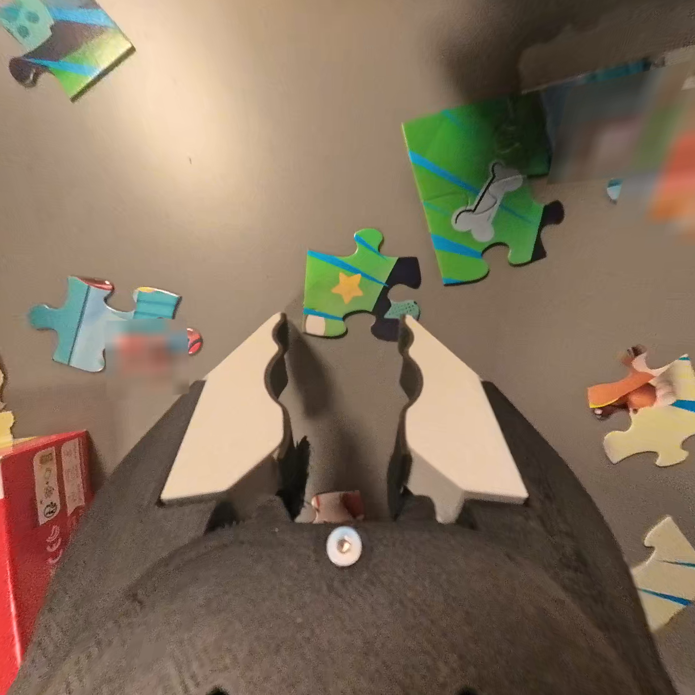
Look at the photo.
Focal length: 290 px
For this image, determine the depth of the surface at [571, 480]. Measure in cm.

approximately 6.5 cm

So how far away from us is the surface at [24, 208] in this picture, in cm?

approximately 14.9 cm

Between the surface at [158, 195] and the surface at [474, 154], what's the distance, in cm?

approximately 16.9 cm

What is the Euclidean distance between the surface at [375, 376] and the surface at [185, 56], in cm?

approximately 19.5 cm

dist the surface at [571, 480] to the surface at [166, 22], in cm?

approximately 26.0 cm

